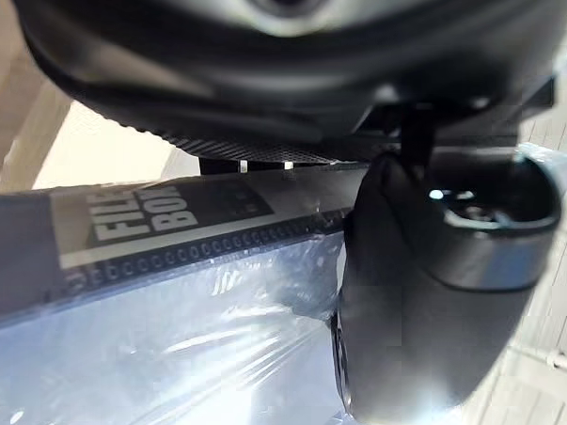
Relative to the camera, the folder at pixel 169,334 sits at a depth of 56 millimetres.
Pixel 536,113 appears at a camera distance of 46 millimetres.
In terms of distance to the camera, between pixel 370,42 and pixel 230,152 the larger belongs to pixel 230,152.
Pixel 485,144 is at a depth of 46 millimetres.
